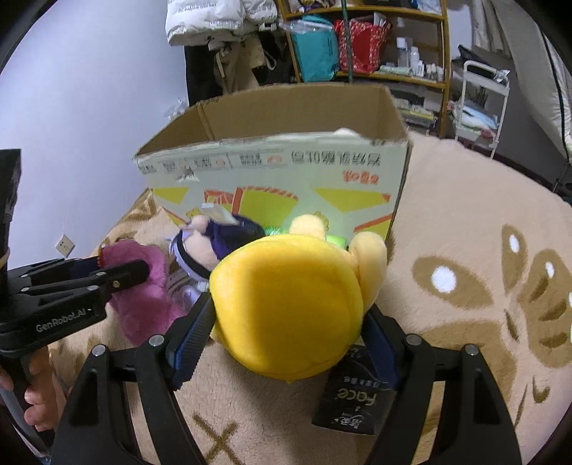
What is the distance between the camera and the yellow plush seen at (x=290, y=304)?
3.5 in

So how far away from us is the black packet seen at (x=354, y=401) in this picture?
4.3 in

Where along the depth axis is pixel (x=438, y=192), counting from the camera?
8.8 in

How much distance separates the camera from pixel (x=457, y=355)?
2.3 in

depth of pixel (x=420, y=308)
6.0 in

